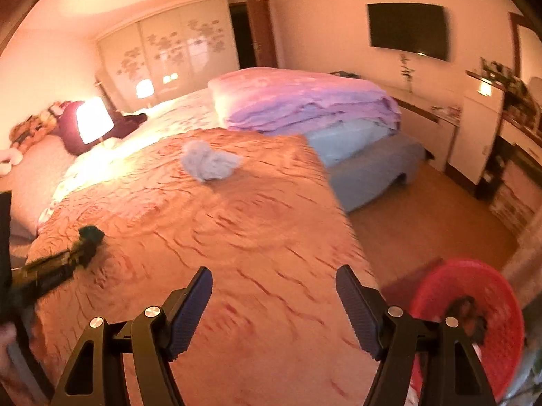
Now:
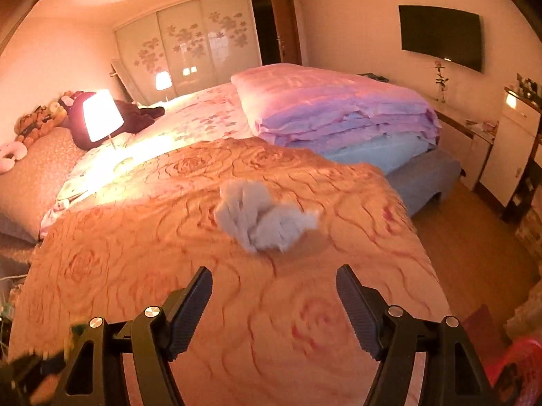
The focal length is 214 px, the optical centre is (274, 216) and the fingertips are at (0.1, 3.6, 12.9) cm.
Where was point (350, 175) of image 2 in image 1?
[276, 140]
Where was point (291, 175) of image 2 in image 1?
[235, 145]
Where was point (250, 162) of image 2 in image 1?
[211, 142]
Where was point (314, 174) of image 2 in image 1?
[252, 142]
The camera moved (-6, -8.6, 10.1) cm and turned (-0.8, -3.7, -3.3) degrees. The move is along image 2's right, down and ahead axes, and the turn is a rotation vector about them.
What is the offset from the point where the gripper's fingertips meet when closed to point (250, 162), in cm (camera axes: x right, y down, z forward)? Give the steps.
Same point in image 1: (211, 142)
Lens distortion: too large to triangulate
Estimated depth ≈ 32.7 cm
Right of the camera ≈ -3.8 cm
Down from the camera ≈ -8.6 cm
From the fingertips = (right, down, depth) - fingertips = (-3.8, -8.6, 32.7) - (0.1, 3.6, 12.9) = (-3.9, -12.2, 19.8) cm
Would the fingertips close on that exact spot? no
